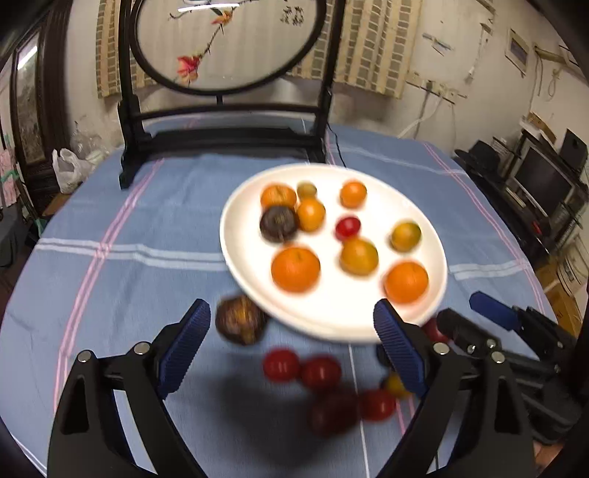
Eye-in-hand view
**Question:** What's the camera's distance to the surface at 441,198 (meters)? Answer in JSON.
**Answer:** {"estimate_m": 0.376}

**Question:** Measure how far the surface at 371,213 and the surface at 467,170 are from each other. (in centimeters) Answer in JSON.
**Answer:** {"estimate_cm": 115.1}

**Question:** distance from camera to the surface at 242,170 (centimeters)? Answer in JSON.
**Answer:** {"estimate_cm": 35.2}

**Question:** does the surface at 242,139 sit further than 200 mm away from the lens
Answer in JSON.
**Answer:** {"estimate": true}

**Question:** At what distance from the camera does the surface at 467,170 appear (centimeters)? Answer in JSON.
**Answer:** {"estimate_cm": 94.3}

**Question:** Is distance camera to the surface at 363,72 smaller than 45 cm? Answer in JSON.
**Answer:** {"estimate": false}

